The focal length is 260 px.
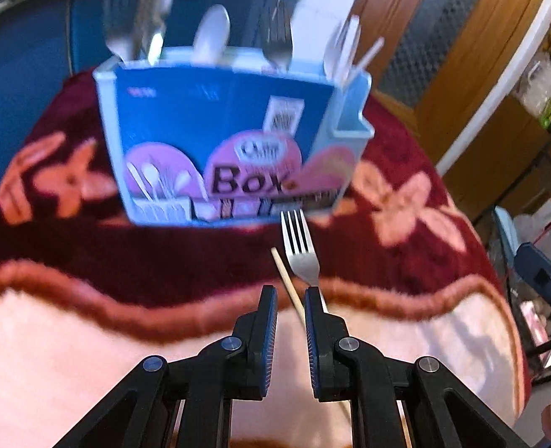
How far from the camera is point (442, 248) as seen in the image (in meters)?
0.238

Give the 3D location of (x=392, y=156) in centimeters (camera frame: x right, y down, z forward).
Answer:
(15.8, -9.3, 31.8)

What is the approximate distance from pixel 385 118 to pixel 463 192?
1103 mm

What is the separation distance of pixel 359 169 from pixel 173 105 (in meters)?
0.225

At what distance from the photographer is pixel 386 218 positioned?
242mm

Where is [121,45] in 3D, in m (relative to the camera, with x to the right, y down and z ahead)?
(-0.108, -0.121, 0.121)

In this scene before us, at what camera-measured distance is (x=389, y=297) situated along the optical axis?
0.190m

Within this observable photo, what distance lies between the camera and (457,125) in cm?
113.7

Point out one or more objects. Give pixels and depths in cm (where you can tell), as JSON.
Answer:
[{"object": "fork", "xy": [301, 244], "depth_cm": 19.9}, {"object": "floral blanket", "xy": [402, 208]}, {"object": "chopstick", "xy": [288, 277], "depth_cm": 18.2}, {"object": "utensil box", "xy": [231, 141], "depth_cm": 14.0}]

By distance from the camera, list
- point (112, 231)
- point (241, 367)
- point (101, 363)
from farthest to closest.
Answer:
point (112, 231) > point (101, 363) > point (241, 367)

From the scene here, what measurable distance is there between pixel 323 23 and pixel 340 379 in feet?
5.082

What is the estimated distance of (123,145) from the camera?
130 millimetres

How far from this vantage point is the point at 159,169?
0.475 feet

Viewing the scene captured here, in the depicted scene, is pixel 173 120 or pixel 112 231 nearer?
pixel 173 120

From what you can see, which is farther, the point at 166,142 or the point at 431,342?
the point at 431,342

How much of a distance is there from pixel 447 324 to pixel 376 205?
6.07 inches

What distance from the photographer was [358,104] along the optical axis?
191 mm

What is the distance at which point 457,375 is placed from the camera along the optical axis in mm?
156
